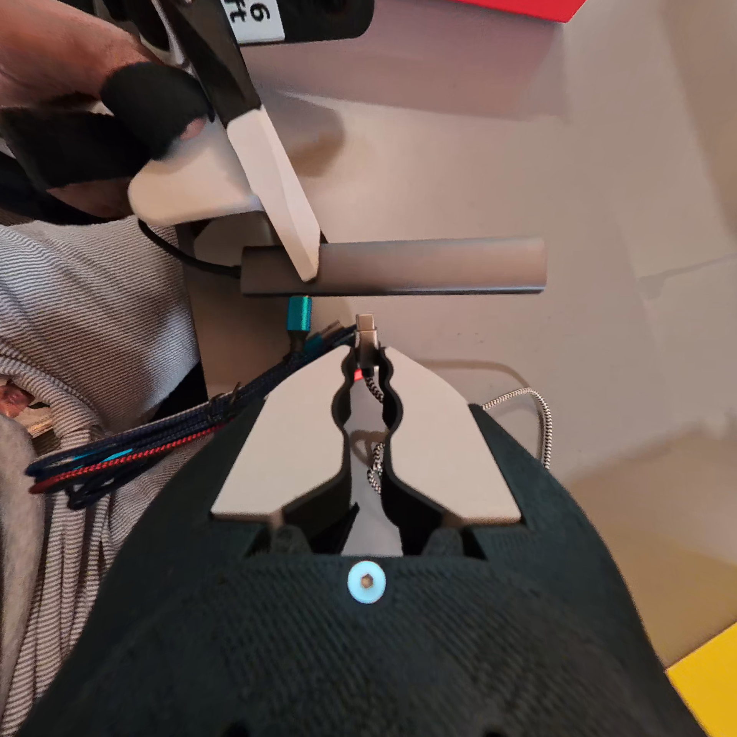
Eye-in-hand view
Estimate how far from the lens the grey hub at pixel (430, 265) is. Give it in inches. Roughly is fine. 5
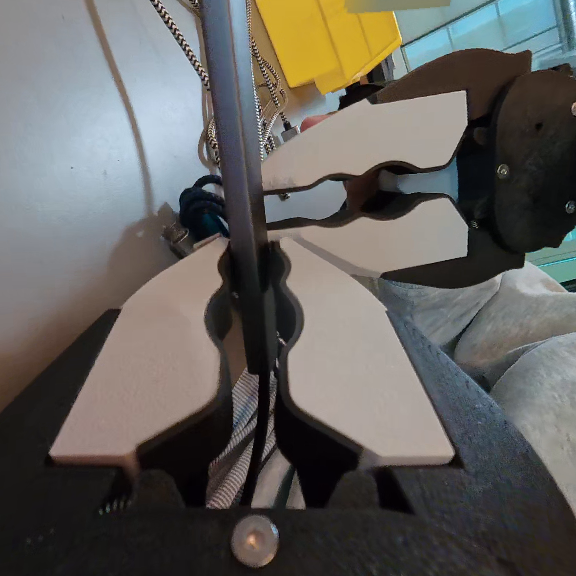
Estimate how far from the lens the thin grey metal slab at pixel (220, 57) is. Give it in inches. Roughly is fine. 4
